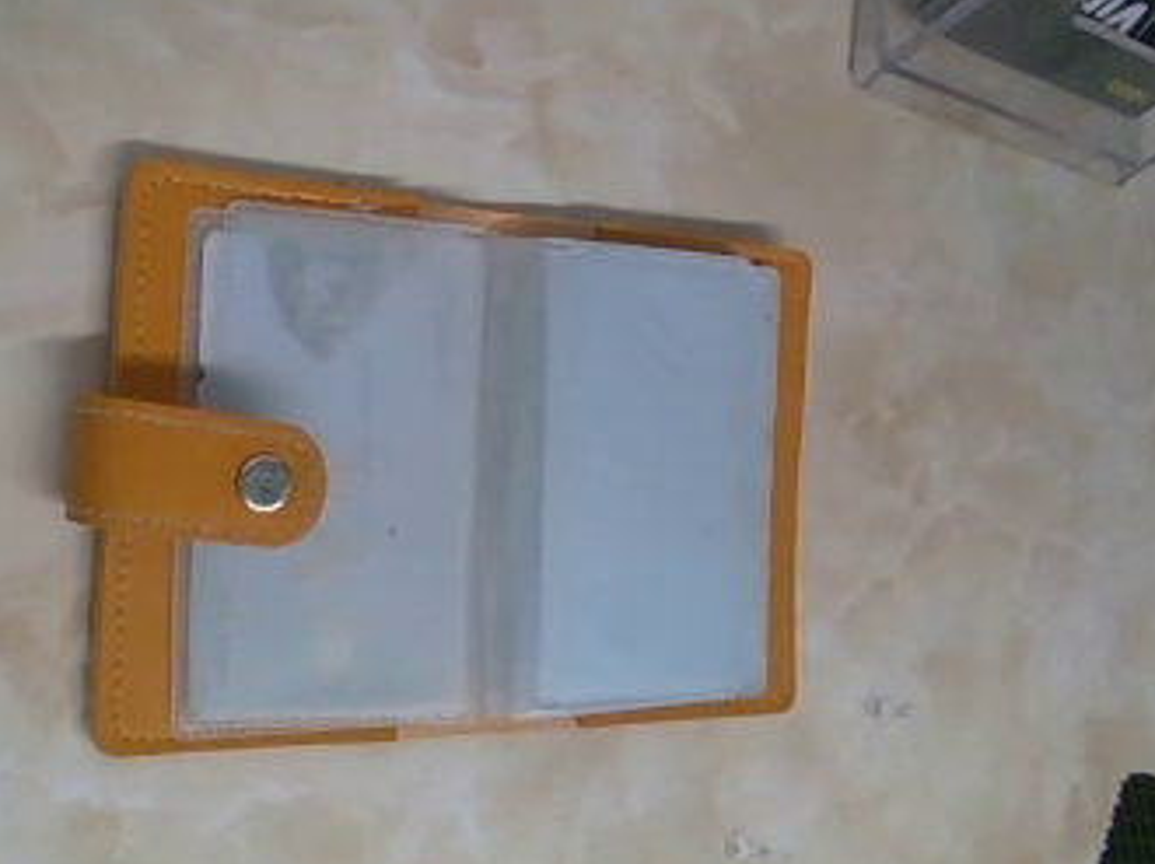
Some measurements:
Prompt: To grasp the card holder at pixel 523,425, what opening width is needed? Report lengths in centimetres.
Response: 10.3 centimetres

Prompt: what's the real distance the card holder at pixel 523,425 to the round metal snap at pixel 267,480
Report lengths in centimetres.
Response: 5.9 centimetres

Prompt: Which of the two, the round metal snap at pixel 267,480 or the card holder at pixel 523,425, is further from the camera?
Response: The card holder

